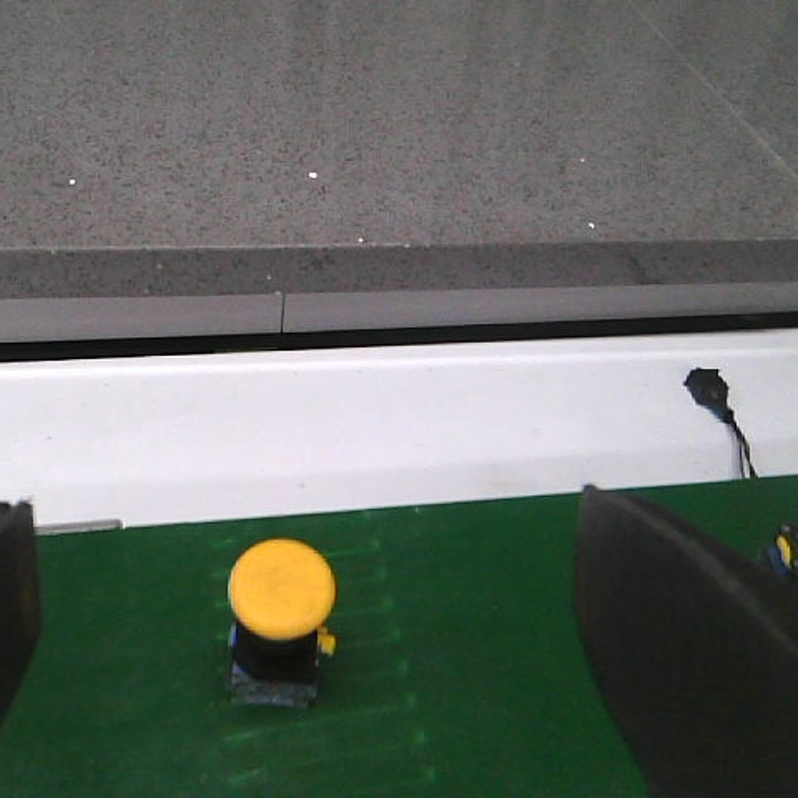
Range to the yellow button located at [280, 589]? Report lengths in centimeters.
About 29.3 centimeters.
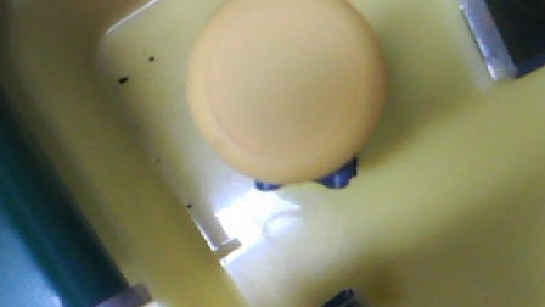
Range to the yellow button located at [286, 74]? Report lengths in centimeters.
About 11.3 centimeters.
